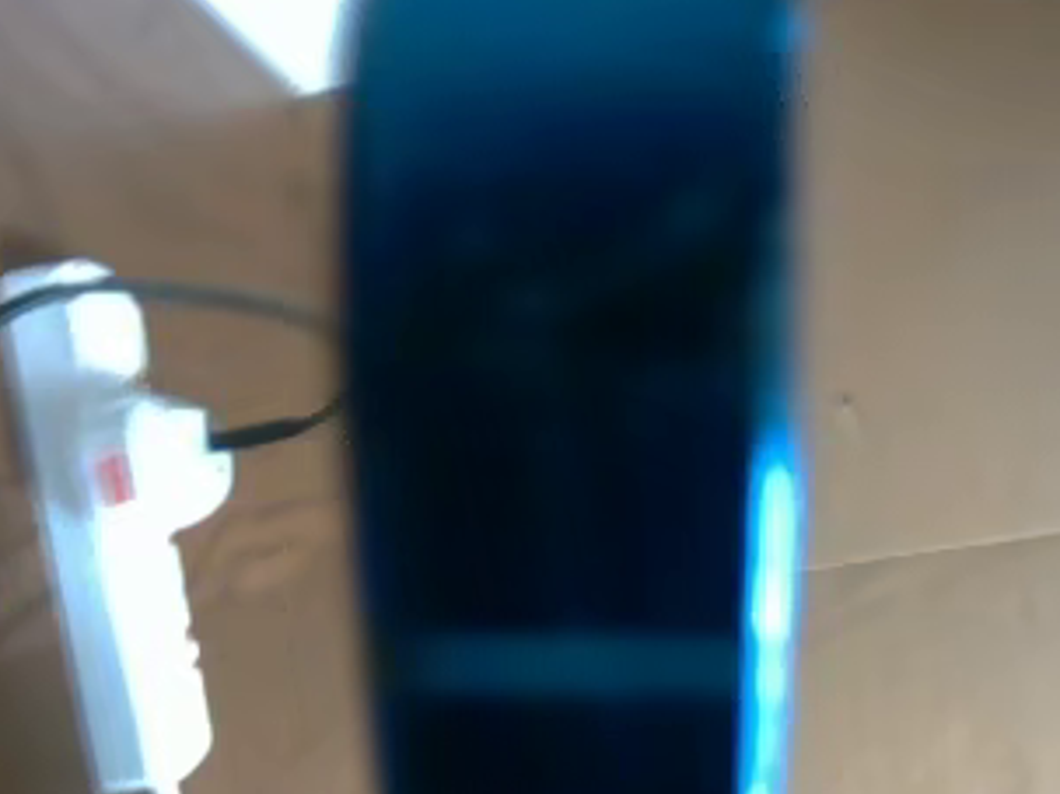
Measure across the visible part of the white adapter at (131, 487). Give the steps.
Physical span ≈ 19.3 cm
Opposite edges: (91, 294), (191, 770)
Span in pixels = √((191 − 91)² + (770 − 294)²) = 486 px
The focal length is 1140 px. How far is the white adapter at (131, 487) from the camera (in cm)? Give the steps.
Depth = focal length × physical span ÷ span in pixels = 1140 × 19.3 ÷ 486 = 45.3 cm
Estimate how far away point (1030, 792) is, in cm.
84.5
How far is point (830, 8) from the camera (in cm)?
80.4
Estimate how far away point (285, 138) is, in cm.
79.9
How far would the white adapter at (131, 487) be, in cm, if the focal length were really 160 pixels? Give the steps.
Depth = focal length × physical span ÷ span in pixels = 160 × 19.3 ÷ 486 = 6.4 cm
